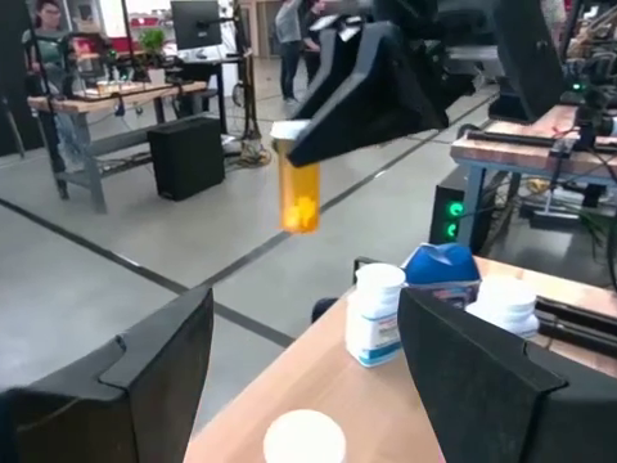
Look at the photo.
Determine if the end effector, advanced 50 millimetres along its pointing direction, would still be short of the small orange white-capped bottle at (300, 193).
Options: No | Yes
Yes
